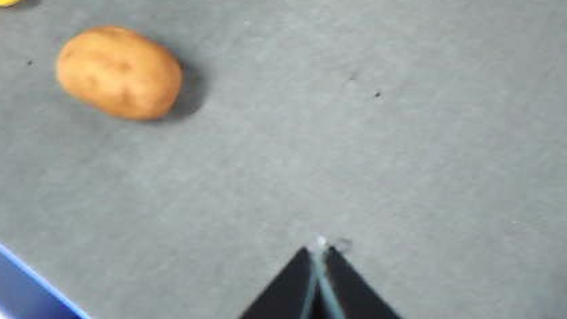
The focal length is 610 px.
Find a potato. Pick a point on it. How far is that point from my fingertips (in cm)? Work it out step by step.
Where the fingertips would meet: pixel (319, 261), depth ≈ 13.4 cm
Potato: pixel (114, 69), depth ≈ 42.7 cm
Ahead = object depth − fingertip depth = 42.7 − 13.4 = 29.3 cm
Right of the fingertips ≈ -14.3 cm
Down from the fingertips ≈ -7.7 cm
Distance = √(ahead² + right² + down²) = √(29.3² + (-14.3)² + (-7.7)²) = 33.5 cm
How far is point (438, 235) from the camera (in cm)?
43.6
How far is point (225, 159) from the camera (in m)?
0.459
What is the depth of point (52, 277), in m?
0.424
